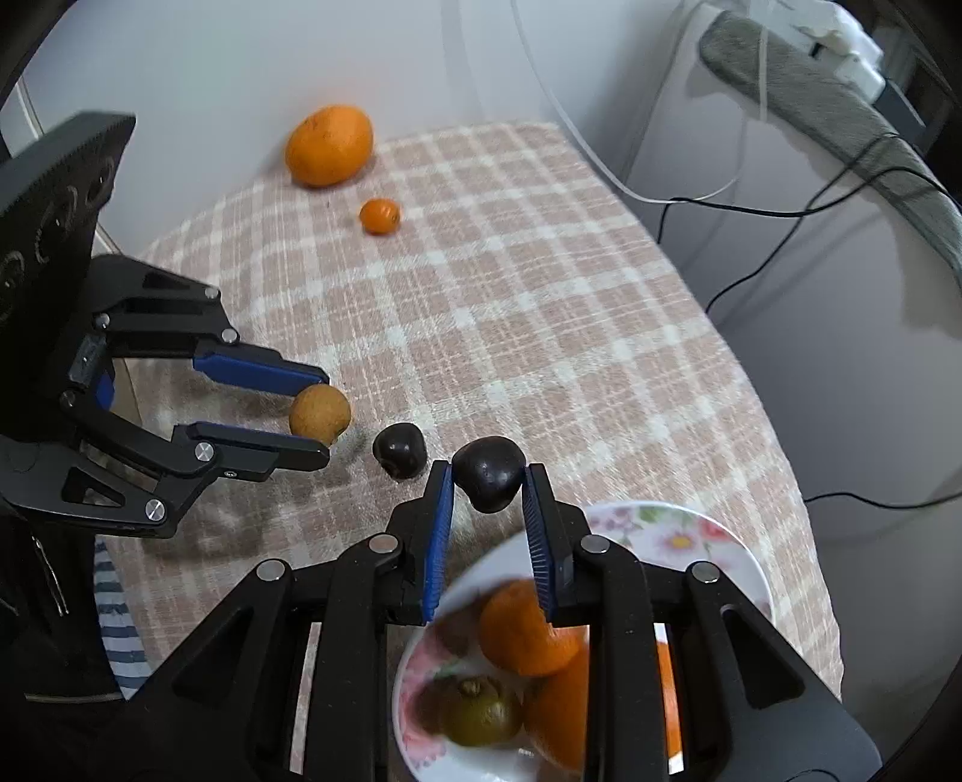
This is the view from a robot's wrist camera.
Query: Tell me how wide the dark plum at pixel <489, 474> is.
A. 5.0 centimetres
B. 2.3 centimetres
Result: B.
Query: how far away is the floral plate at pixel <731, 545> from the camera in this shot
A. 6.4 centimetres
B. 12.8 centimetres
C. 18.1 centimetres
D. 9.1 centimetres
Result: B.
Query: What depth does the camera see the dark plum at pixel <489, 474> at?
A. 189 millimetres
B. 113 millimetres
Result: B.
